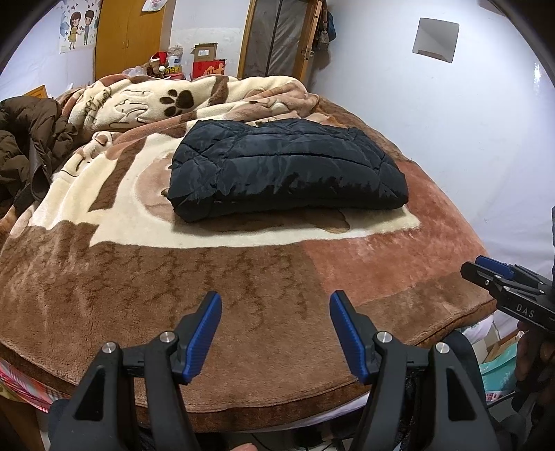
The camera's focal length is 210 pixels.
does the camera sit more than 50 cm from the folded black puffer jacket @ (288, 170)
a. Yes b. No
b
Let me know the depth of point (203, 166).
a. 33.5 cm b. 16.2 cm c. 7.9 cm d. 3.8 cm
a
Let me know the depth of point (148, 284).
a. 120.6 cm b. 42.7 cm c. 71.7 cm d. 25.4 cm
d
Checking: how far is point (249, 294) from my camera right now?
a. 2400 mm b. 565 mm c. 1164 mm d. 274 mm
d
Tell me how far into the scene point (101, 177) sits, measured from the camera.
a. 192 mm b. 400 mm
b
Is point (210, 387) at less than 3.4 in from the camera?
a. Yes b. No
b
